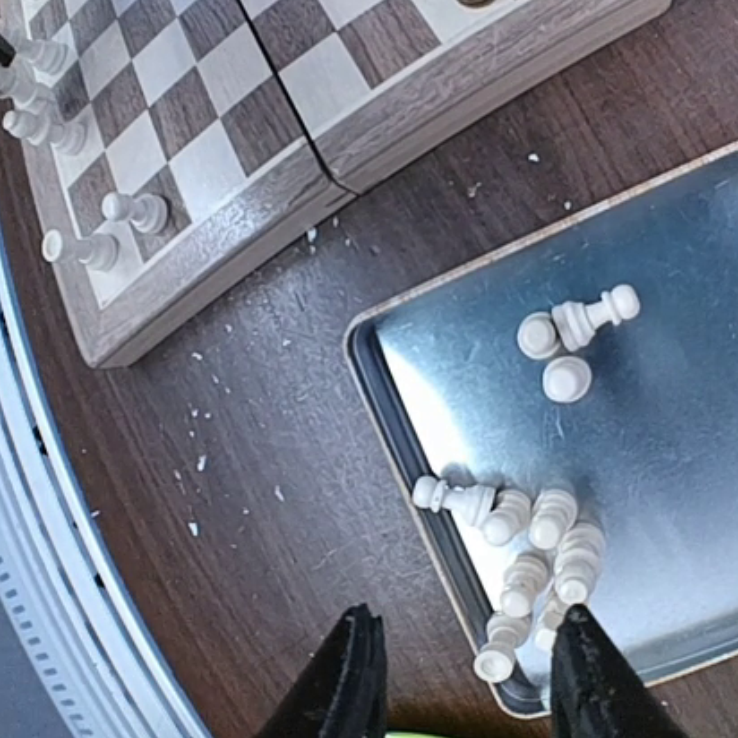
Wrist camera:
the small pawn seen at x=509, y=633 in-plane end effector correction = 0.7 inches right / 3.9 inches down
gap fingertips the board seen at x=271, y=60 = 8.1 inches
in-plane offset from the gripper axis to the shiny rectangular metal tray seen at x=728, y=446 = 3.7 inches right / 1.4 inches down
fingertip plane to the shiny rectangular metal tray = 3.8 inches
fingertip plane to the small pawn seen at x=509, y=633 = 2.8 inches
